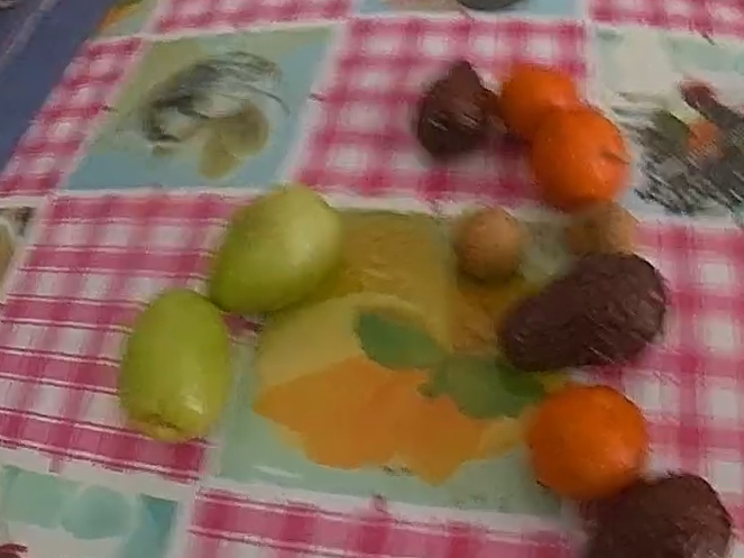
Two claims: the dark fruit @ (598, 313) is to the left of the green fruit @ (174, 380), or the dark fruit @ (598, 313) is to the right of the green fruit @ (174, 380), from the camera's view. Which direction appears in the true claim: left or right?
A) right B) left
A
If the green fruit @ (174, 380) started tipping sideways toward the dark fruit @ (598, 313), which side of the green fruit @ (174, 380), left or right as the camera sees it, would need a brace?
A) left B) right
B
